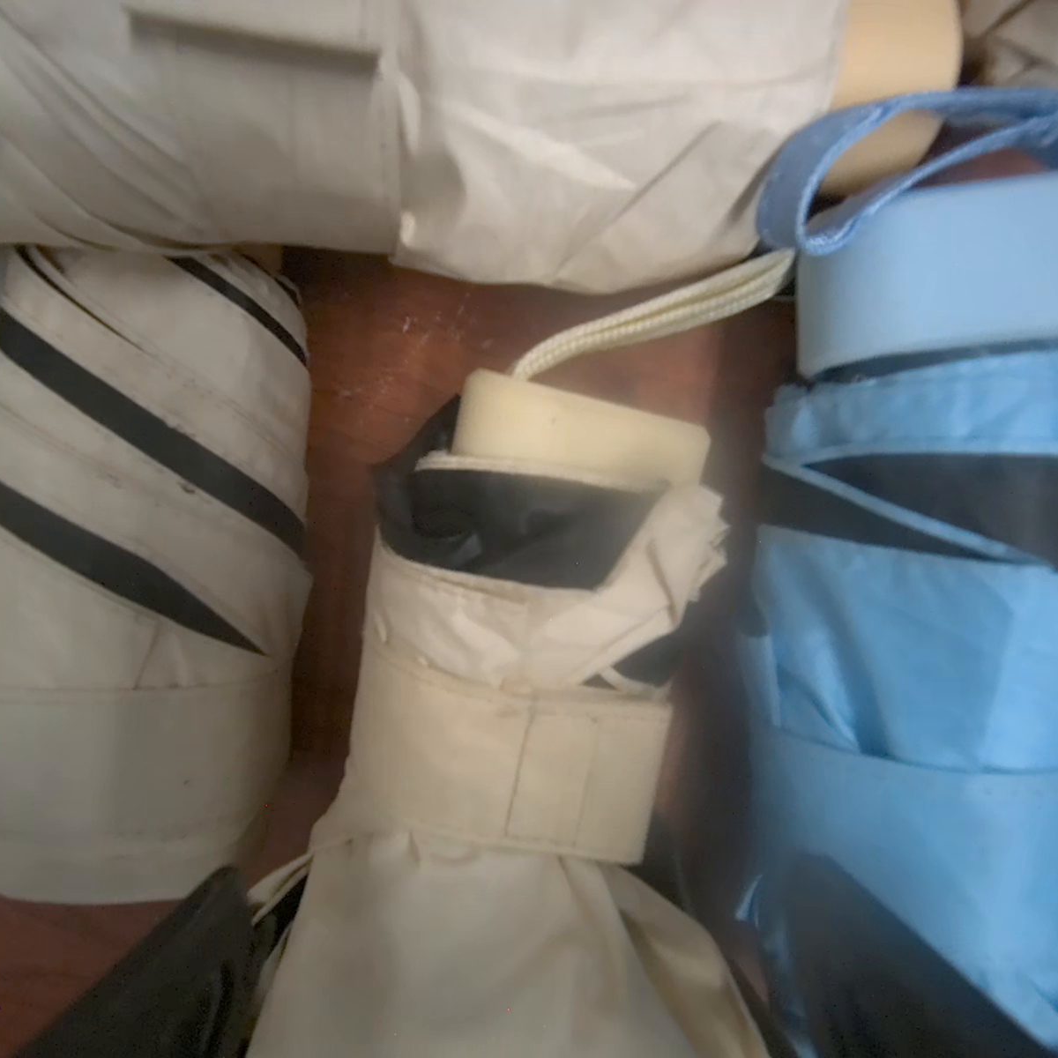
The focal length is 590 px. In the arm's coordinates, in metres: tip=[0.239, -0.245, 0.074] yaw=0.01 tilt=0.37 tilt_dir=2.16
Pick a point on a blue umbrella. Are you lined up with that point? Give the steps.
Blue umbrella: pixel (962, 648)
Spot straight below the gripper: (530, 881)
Offset right in the picture ≈ 0.064 m
Offset up in the picture ≈ 0.035 m
Picture right, in the arm's axes = (cos(yaw), sin(yaw)) = (cos(0.01), sin(0.01)) = (1.000, 0.010)
Picture up, in the arm's axes = (-sin(yaw), cos(yaw)) = (-0.010, 1.000)
Move = offset right * picture right + offset up * picture up = 0.064 * (1.000, 0.010) + 0.035 * (-0.010, 1.000) = (0.064, 0.036) m
Target = tip + move = (0.239, -0.245) + (0.064, 0.036) = (0.303, -0.209) m
Length of the move = sqrt(0.064^2 + 0.036^2) = 0.073 m
Lined up (within 0.02 m)? 0.073 >= 0.02, so no
